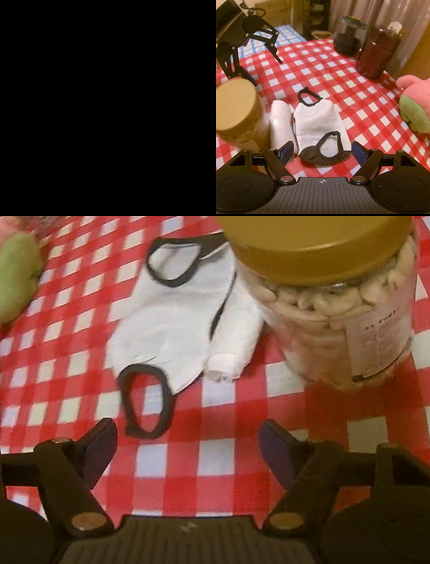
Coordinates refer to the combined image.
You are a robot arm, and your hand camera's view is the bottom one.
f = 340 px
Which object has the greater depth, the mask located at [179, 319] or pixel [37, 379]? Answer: pixel [37, 379]
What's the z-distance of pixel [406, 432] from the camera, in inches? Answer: 7.2 inches
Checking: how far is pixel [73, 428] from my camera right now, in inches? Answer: 11.2 inches
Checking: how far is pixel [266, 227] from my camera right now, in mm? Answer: 118 millimeters
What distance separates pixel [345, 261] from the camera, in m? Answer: 0.109 meters
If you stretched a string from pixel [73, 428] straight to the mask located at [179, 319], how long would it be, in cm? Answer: 13.6 centimeters
